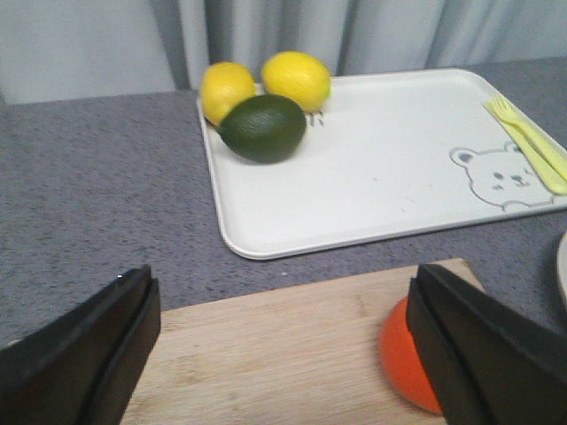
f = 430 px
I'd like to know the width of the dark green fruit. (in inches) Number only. 3.0
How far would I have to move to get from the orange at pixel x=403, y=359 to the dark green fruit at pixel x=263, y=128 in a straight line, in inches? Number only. 9.4
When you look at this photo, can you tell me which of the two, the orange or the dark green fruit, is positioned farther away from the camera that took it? dark green fruit
